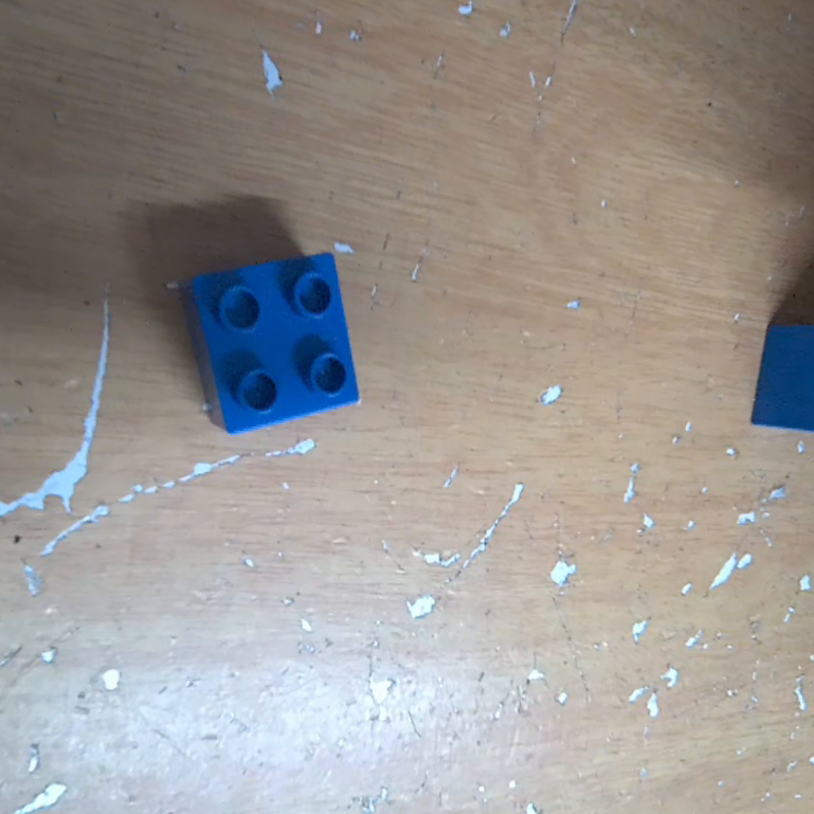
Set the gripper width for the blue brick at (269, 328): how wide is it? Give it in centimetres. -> ~3.3 centimetres
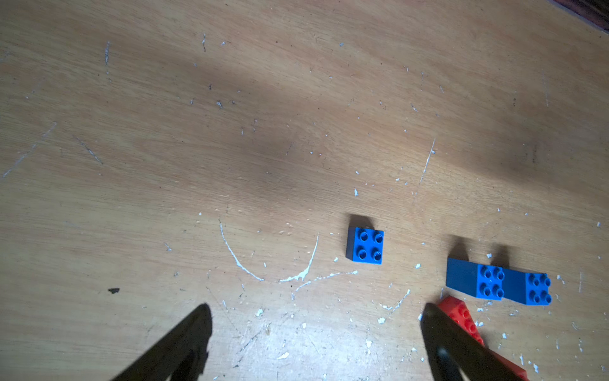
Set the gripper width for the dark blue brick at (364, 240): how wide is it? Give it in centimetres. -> ~3.6 centimetres
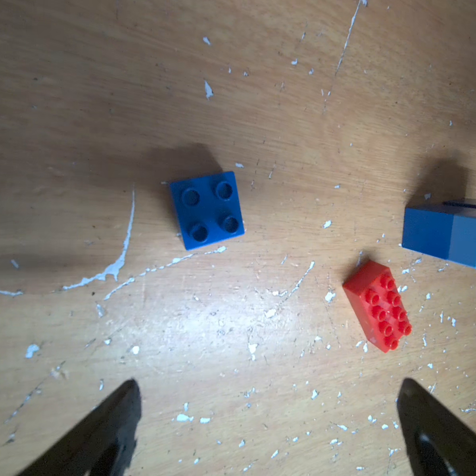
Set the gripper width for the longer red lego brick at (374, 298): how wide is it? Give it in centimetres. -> ~3.6 centimetres
